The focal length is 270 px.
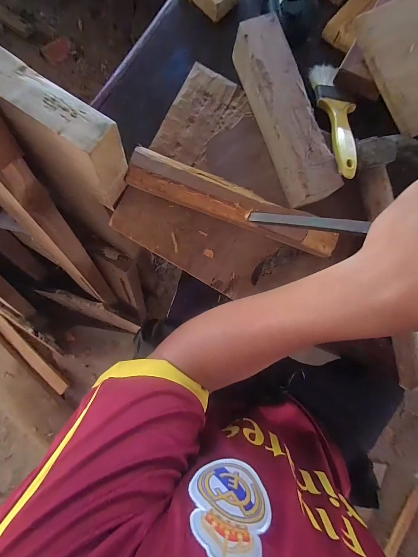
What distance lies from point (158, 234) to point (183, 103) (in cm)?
15.3

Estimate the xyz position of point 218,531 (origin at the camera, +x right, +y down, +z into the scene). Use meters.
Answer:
(0.005, 0.144, 0.152)

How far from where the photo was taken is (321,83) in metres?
0.322

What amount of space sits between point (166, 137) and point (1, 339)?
991mm

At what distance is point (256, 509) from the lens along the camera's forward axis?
17.4 cm

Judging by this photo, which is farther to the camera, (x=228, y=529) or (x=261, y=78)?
(x=261, y=78)

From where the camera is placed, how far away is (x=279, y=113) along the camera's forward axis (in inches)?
10.59

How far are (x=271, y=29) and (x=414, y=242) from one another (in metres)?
0.271

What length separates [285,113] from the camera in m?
0.268

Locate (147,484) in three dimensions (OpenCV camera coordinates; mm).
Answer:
(-40, 132, 172)

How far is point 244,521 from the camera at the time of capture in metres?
0.163

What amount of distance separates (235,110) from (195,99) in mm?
48

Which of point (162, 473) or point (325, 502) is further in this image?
point (325, 502)

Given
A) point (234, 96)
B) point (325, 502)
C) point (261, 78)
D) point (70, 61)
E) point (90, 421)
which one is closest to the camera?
point (90, 421)

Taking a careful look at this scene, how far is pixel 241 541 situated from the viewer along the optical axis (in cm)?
15.1

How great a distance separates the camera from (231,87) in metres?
0.309

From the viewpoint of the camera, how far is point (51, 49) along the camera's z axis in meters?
1.008

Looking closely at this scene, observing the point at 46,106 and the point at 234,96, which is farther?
the point at 234,96

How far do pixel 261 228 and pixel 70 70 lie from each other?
1.233m

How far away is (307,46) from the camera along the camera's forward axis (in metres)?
0.348

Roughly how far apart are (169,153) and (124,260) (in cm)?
29.2

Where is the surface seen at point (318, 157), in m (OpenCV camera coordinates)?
(0.110, -0.121, 0.268)

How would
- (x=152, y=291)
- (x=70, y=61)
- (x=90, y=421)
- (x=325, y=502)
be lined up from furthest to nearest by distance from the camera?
(x=70, y=61) → (x=152, y=291) → (x=325, y=502) → (x=90, y=421)
